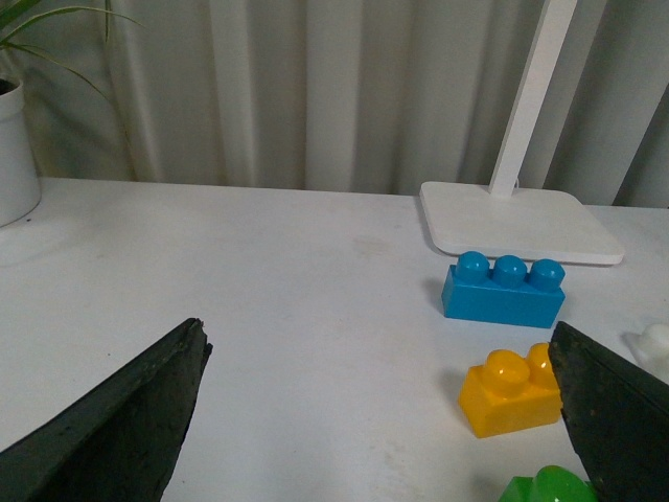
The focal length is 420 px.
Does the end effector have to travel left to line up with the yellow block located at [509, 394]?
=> Nope.
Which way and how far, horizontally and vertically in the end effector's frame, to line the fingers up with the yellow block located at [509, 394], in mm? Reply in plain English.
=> The alignment correction needed for the yellow block located at [509, 394] in the tool frame is 98 millimetres to the right and 134 millimetres down.
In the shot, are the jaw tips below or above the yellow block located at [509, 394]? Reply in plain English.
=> In the shot, the jaw tips are above the yellow block located at [509, 394].
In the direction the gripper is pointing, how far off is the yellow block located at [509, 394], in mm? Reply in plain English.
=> The yellow block located at [509, 394] lies ahead of the gripper tips, along the gripper axis, by 100 millimetres.
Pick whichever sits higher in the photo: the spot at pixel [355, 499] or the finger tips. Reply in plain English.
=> The finger tips are higher in the photo.
